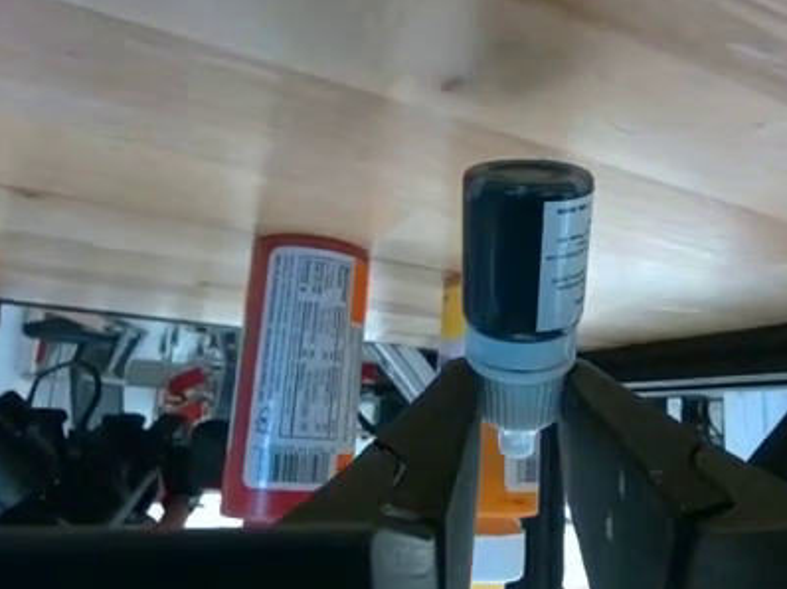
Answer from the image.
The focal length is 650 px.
Q: Would a person carrying the small bottle near (526, 196) over to the red-labelled bottle near (295, 420) have to move it toward the right or the left side of the photo?
A: left
Q: is the red-labelled bottle near (295, 420) down or up from the small bottle near (526, 196) in the frame
A: down
Q: Check this for me: is the small bottle near (526, 196) narrower than 0.042 meters? True or false?
A: true
Q: If the robot picked up the small bottle near (526, 196) and set it down at the red-labelled bottle near (295, 420), would the object move farther from the camera or closer to the camera?
A: farther
